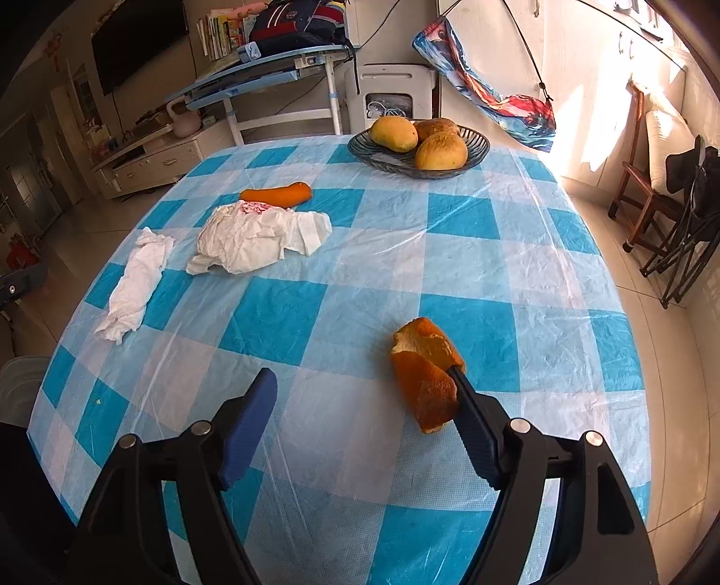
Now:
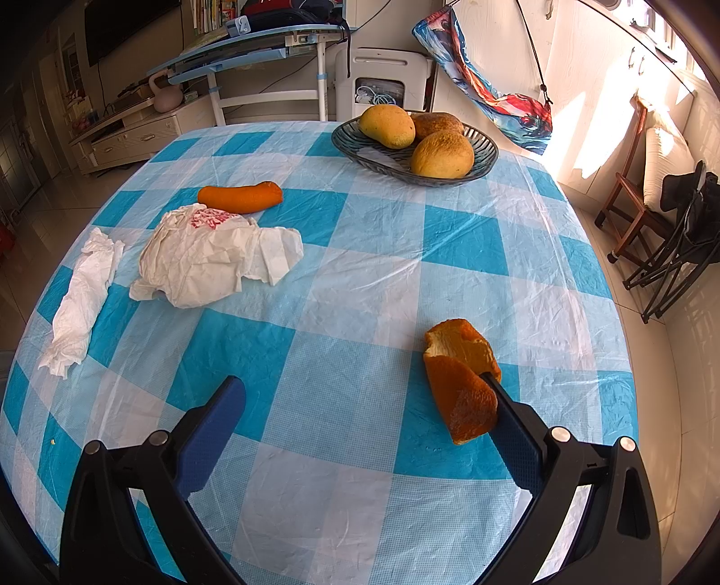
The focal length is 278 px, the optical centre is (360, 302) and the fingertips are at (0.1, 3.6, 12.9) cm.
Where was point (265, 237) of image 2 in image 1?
[302, 218]
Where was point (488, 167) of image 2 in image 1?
[480, 158]
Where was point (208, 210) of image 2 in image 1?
[253, 202]
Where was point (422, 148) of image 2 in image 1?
[422, 148]
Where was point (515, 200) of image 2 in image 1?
[507, 183]
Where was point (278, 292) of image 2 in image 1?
[313, 260]
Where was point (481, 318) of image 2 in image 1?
[477, 269]
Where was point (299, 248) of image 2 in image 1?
[328, 226]
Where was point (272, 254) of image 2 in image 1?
[307, 231]
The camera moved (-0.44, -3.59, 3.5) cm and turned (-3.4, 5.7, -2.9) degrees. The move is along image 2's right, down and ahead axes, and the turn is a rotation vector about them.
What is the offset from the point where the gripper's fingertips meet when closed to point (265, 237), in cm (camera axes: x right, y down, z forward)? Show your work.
In image 1: (302, 218)
Lens distortion: small
Corrected for the turn = (302, 218) rotated by (3.4, -5.7, 2.9) degrees = (276, 193)
Disparity in y = 193 - 237 = -44 px
Pixels from centre = 193 - 302 = -109 px
Depth = (focal length × move down - pixels from centre × move ahead) / disparity = (278 × (-3.59) - (-109) × 3.5) / (-44) = (-998.02 - (-381.5)) / (-44) = -616.52 / (-44) = 14.0 cm
Right of the camera ≈ -5.1 cm
Down from the camera ≈ -3.5 cm
From the fingertips = (right, down, depth) - fingertips = (-5.1, -3.5, 14.0) - (0.1, 3.6, 12.9) = (-5.2, -7.1, 1.1) cm
Would closing now pinch that exact spot? no
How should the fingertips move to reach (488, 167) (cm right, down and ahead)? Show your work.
In image 1: (480, 158)
Lens distortion: too large to triangulate
Estimated depth ≈ 19.0 cm
Right of the camera ≈ 10.5 cm
Down from the camera ≈ -11.0 cm
From the fingertips = (right, down, depth) - fingertips = (10.5, -11.0, 19.0) - (0.1, 3.6, 12.9) = (10.4, -14.6, 6.1) cm
Would closing now pinch that exact spot? no
